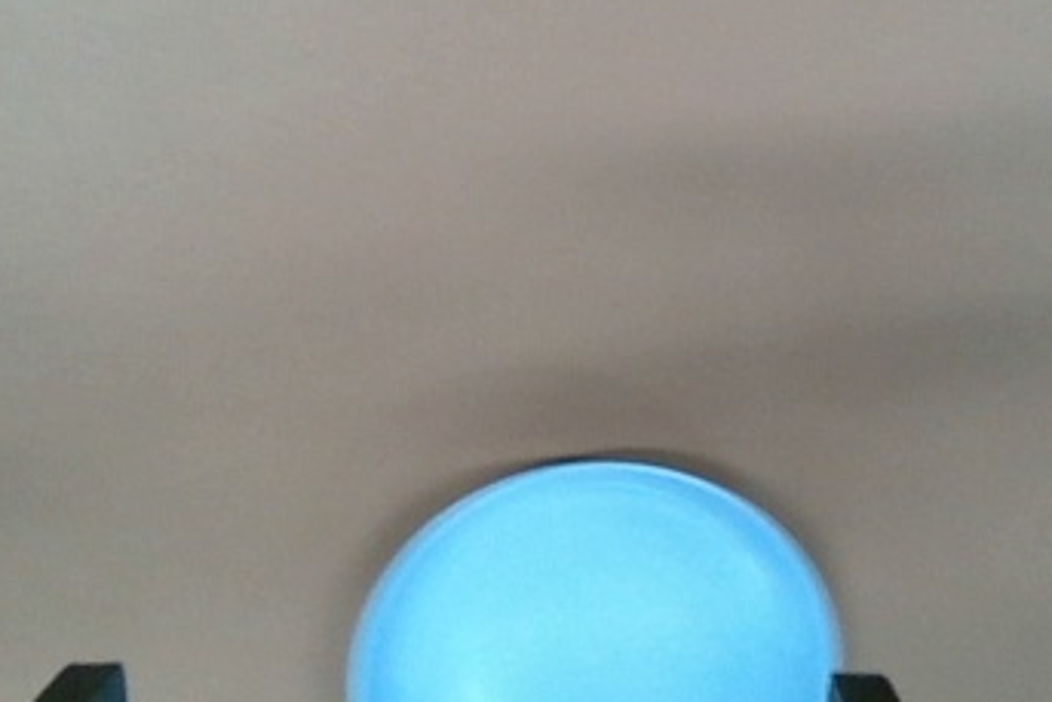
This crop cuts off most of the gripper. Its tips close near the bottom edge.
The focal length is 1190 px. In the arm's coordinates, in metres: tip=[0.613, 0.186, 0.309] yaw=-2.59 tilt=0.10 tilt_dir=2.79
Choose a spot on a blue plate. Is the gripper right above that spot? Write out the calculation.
Blue plate: pixel (596, 657)
Going straight down, the gripper lands at: (479, 260)
Gap right in the picture ~ 0.044 m
Gap up in the picture ~ -0.170 m
Picture right, in the arm's axes = (cos(yaw), sin(yaw)) = (cos(-2.59), sin(-2.59)) = (-0.852, -0.524)
Picture up, in the arm's axes = (-sin(yaw), cos(yaw)) = (0.524, -0.852)
Move = gap right * picture right + gap up * picture up = 0.044 * (-0.852, -0.524) + (-0.170) * (0.524, -0.852) = (-0.127, 0.122) m
Target = tip + move = (0.613, 0.186) + (-0.127, 0.122) = (0.486, 0.308) m
Length of the move = sqrt((-0.127)**2 + 0.122**2) = 0.176 m
Lined up (within 0.02 m)? 0.176 >= 0.02, so no
